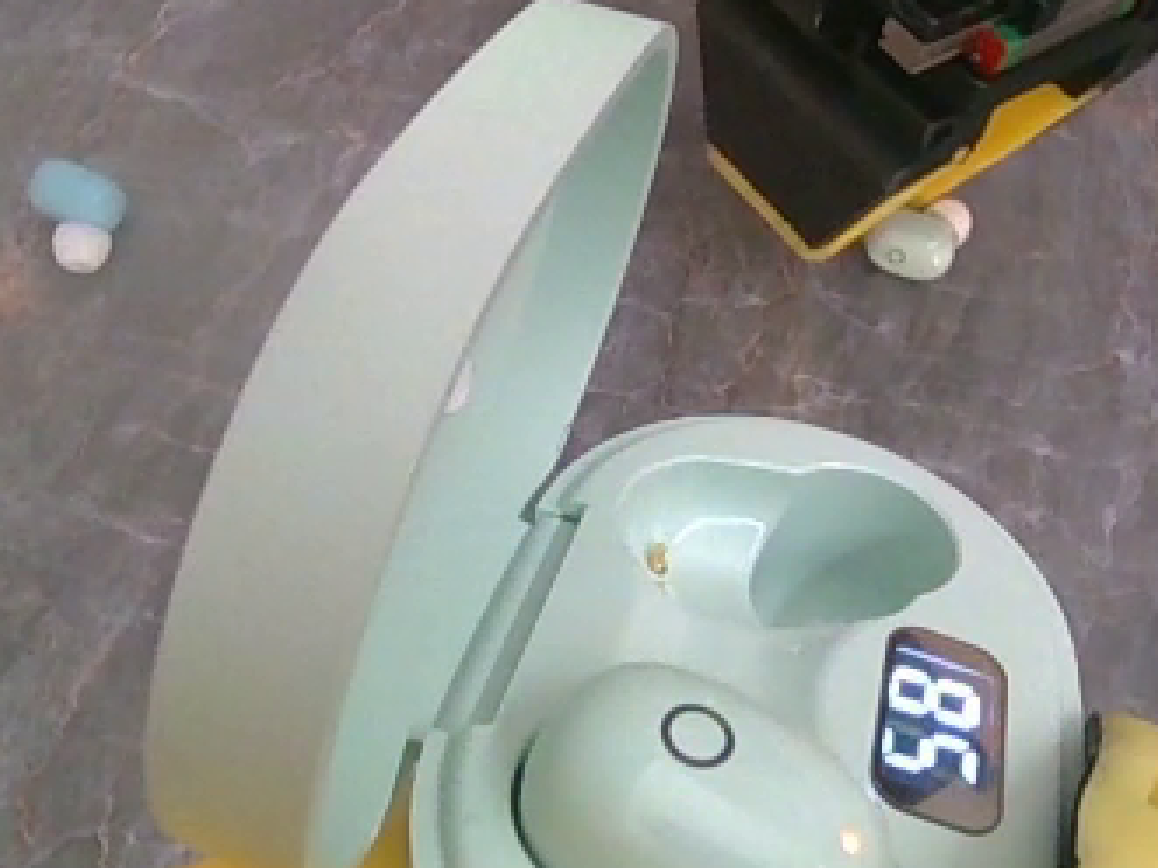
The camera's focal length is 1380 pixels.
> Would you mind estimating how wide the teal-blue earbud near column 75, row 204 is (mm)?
21 mm
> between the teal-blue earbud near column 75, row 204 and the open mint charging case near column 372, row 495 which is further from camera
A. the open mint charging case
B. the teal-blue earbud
B
